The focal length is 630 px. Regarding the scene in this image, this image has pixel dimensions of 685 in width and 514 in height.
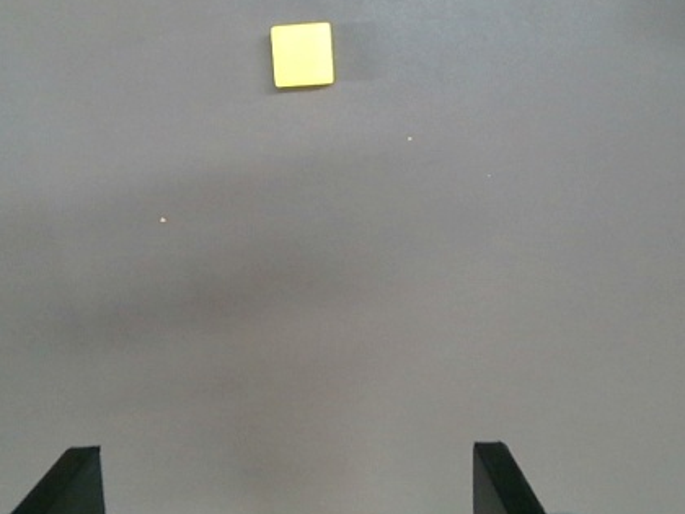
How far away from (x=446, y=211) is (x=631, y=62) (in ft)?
0.689

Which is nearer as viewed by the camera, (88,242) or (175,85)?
(175,85)

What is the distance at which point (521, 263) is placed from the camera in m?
0.611

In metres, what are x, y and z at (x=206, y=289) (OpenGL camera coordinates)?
(-0.134, -0.032, -0.623)

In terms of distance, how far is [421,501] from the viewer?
2.265ft

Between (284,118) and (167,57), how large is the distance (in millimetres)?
119

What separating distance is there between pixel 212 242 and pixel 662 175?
427 mm

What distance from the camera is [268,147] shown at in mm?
582

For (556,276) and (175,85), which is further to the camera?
(556,276)

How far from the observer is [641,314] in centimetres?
62.4

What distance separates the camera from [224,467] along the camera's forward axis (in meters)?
0.681

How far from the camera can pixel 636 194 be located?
590 millimetres

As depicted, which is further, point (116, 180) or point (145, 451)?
point (145, 451)

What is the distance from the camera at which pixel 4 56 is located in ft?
1.835

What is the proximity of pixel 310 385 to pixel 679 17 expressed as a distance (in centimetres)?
48.4

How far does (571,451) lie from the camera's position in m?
0.670

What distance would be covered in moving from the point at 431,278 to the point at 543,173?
14.4 cm

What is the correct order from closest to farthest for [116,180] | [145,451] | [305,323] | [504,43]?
1. [504,43]
2. [116,180]
3. [305,323]
4. [145,451]

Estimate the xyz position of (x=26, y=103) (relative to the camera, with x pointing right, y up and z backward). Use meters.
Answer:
(-0.293, 0.143, -0.572)

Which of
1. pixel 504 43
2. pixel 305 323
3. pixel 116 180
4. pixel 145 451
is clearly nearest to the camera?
pixel 504 43

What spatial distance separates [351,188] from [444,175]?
0.087 metres

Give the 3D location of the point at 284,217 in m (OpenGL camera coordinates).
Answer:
(-0.055, 0.038, -0.601)

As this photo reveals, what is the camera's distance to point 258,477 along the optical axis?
684 mm
